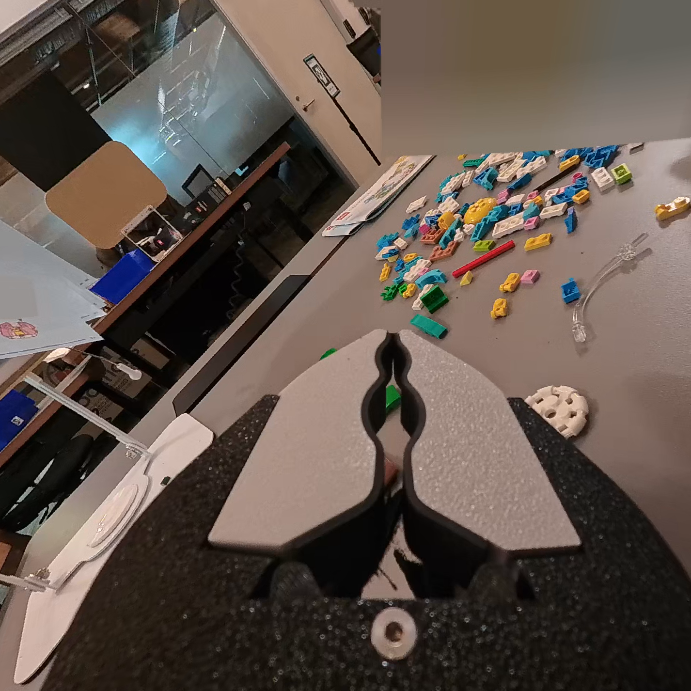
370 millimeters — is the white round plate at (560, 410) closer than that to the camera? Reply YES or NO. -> YES.
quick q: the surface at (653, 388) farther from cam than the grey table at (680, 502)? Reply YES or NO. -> YES.
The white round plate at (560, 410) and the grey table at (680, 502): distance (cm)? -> 5.2 centimeters.
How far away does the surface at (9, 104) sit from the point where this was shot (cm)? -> 130.5 centimeters.
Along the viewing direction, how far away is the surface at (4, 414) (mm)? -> 1595 millimeters.
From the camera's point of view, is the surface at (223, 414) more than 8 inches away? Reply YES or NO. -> YES.
